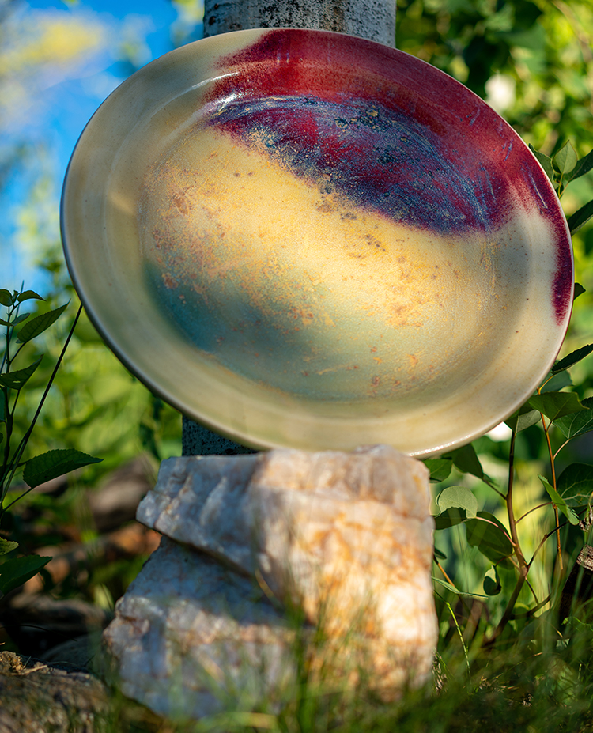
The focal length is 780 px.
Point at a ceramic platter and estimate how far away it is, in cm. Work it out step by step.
Pixel: (319, 243)
Edges: (73, 160), (564, 330)
Size in pixels = sqrt((564 - 73)^2 + (330 - 160)^2) = 520 px
Physical size ≈ 38.4 cm
Distance = focal length * physical size / size in pixels = 780 * 38.4 / 520 = 57.6 cm
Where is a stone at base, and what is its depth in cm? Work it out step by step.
Pixel: (283, 557)
Edges: (105, 636), (432, 524)
Size in pixels = sqrt((432 - 105)^2 + (636 - 524)^2) = 346 px
Physical size ≈ 20.5 cm
Distance = focal length * physical size / size in pixels = 780 * 20.5 / 346 = 46.2 cm
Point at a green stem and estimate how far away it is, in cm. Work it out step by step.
Pixel: (516, 549)
Edges: (489, 645), (516, 433)
Size in pixels = sqrt((516 - 489)^2 + (645 - 433)^2) = 214 px
Physical size ≈ 17.0 cm
Distance = focal length * physical size / size in pixels = 780 * 17.0 / 214 = 62.0 cm
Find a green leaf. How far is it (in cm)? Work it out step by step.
Pixel: (54, 465)
Edges: (23, 474), (101, 458)
Size in pixels = sqrt((101 - 23)^2 + (474 - 458)^2) = 80 px
Physical size ≈ 6.0 cm
Distance = focal length * physical size / size in pixels = 780 * 6.0 / 80 = 58.5 cm
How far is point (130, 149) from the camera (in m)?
0.565
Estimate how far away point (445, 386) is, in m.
0.544
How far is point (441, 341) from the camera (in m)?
0.564
